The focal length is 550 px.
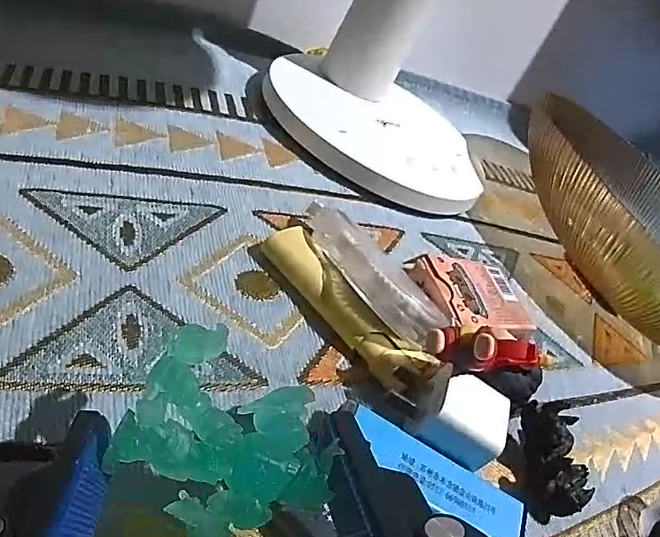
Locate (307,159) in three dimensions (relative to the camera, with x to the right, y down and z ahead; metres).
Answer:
(-0.011, -0.058, 0.291)

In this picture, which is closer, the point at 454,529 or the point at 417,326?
the point at 454,529

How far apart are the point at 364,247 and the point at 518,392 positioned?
0.081 metres

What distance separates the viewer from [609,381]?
288 mm

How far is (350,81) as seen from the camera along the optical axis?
342mm

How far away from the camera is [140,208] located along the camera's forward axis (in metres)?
0.205

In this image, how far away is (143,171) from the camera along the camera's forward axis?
0.221 m

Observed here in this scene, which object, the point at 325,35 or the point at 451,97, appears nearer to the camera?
the point at 325,35

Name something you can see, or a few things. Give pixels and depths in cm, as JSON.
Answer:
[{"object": "white charger", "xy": [468, 418], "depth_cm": 16.8}, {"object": "green figurine", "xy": [216, 447], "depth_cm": 10.8}]

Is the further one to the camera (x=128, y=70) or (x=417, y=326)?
(x=128, y=70)

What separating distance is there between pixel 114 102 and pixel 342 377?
17.5 centimetres

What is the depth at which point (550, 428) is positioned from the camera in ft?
0.645

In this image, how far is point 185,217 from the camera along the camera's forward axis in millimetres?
213

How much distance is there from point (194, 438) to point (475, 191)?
26.3cm

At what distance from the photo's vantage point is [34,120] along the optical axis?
21.2 centimetres

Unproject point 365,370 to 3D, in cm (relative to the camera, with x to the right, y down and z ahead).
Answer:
(1.4, 3.7, 19.9)

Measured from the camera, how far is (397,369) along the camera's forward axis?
188 millimetres

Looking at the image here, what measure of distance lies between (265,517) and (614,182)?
510 millimetres
